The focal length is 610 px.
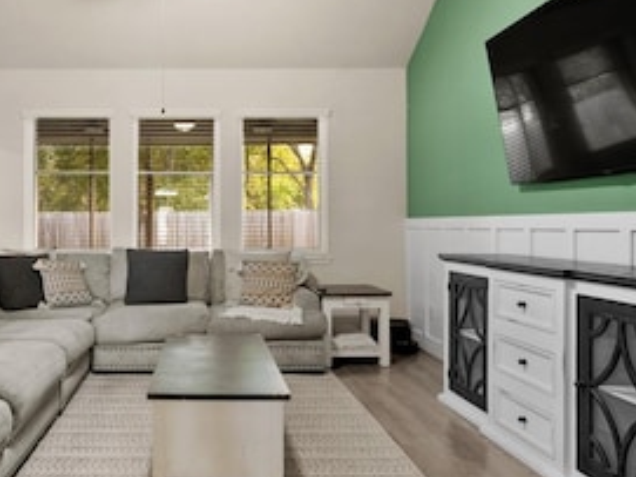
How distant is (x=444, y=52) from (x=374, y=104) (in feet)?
3.70

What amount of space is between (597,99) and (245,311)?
2.81 m

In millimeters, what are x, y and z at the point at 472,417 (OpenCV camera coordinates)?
(830, 1008, 3690)

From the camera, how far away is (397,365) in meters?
5.20

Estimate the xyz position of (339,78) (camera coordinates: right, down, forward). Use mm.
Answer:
(159, -1657, 6523)

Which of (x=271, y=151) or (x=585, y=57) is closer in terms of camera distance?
(x=585, y=57)

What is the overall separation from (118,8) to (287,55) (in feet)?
5.71

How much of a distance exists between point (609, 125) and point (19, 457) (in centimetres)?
316

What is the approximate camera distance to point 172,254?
17.2 ft

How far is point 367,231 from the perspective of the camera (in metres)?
6.55

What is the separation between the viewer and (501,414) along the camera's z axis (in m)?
3.36

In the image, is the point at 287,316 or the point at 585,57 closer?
the point at 585,57

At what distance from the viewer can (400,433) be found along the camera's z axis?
348 centimetres

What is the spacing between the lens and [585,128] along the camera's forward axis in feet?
11.2

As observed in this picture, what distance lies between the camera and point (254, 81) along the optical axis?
21.0 feet

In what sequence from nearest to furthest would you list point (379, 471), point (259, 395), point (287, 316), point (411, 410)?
point (259, 395)
point (379, 471)
point (411, 410)
point (287, 316)

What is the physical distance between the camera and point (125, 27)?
5.63 metres

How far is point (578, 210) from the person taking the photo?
12.2 feet

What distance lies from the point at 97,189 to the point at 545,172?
4357mm

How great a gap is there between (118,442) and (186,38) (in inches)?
163

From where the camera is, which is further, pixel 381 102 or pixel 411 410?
pixel 381 102

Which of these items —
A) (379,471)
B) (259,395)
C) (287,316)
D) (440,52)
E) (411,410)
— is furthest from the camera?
(440,52)

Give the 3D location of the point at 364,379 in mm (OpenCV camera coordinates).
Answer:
(301, 1039, 4669)
